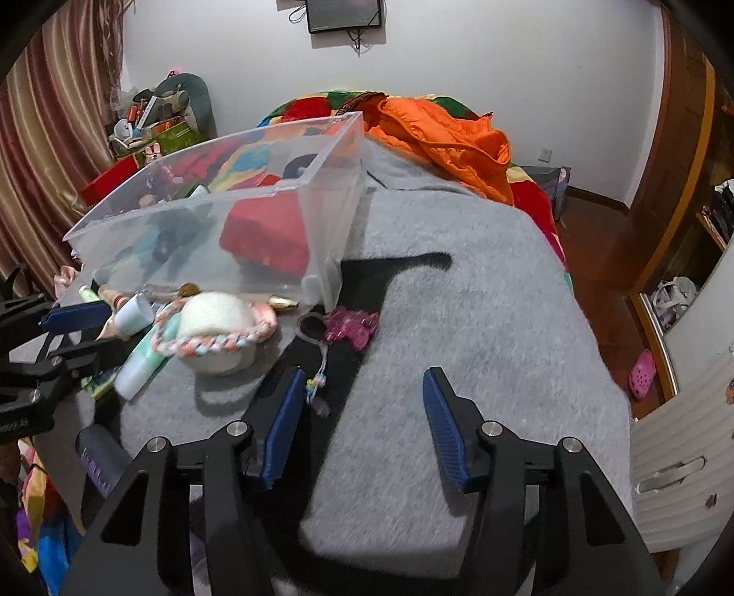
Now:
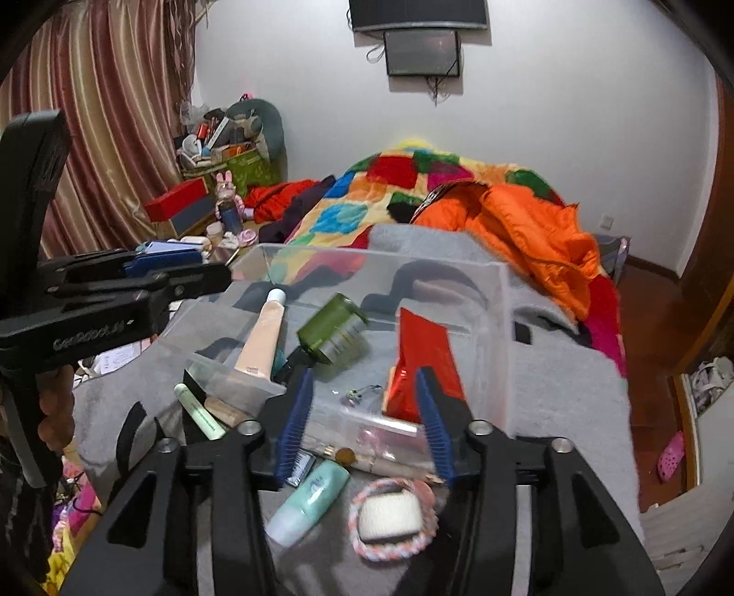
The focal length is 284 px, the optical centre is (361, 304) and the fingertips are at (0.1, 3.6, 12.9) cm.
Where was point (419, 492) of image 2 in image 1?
[255, 309]
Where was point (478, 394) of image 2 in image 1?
[340, 225]
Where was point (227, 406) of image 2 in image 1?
[113, 292]
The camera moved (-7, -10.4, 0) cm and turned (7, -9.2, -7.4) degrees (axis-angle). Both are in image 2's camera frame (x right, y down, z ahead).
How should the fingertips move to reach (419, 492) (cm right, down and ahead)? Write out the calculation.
Match in image 1: (255, 309)
Lens distortion: too large to triangulate
Estimated depth ≈ 14.8 cm
Right of the camera ≈ 3.7 cm
Down from the camera ≈ 11.9 cm
From the fingertips = (right, down, depth) - fingertips = (3.7, 11.9, 14.8) - (0.1, 3.6, 12.9) = (3.6, 8.3, 1.9) cm
Would the fingertips close on that exact spot? no
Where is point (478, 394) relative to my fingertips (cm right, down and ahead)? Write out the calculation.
Match in image 1: (340, 225)
Lens distortion: too large to triangulate
Estimated depth ≈ 20.6 cm
Right of the camera ≈ 9.4 cm
Down from the camera ≈ 7.2 cm
From the fingertips = (right, down, depth) - fingertips = (9.4, 7.2, 20.6) - (0.1, 3.6, 12.9) = (9.3, 3.6, 7.7) cm
Would the fingertips close on that exact spot? no
